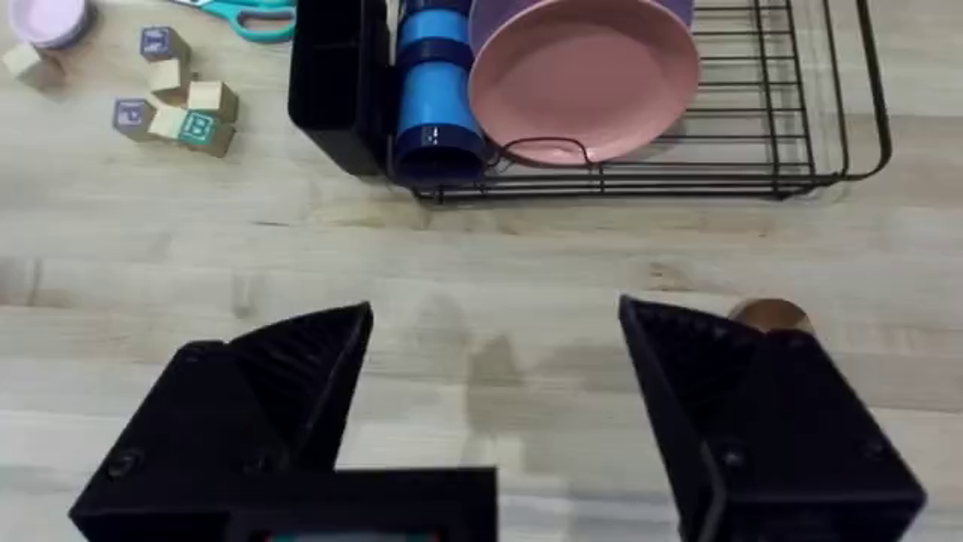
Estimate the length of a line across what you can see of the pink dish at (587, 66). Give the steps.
Actual size ≈ 17.4 cm
Edge pixels: (470, 82), (697, 82)
Apparent size = 697 - 470 = 227 px
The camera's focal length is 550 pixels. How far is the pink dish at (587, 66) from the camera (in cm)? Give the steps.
Depth = focal length × actual size / apparent size = 550 × 17.4 / 227 = 42.2 cm
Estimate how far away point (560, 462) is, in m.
0.464
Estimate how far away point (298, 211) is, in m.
0.521
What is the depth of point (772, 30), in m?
0.553
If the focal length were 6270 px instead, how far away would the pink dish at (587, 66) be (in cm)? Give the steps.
Depth = focal length × actual size / apparent size = 6270 × 17.4 / 227 = 480.6 cm
